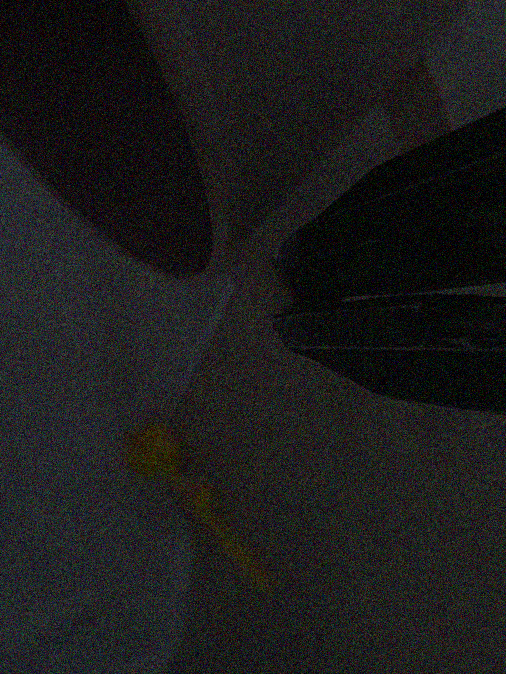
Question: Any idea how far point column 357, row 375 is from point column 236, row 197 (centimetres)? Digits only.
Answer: 3

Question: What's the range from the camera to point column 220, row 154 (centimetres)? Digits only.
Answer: 6

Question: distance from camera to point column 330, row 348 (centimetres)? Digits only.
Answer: 7

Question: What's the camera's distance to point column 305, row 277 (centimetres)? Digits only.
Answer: 8

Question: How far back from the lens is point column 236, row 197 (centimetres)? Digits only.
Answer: 6

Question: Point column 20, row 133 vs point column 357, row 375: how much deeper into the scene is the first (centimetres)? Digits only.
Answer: 5

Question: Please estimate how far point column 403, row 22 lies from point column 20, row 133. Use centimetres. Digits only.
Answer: 10

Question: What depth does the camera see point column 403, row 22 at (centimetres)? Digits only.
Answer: 7

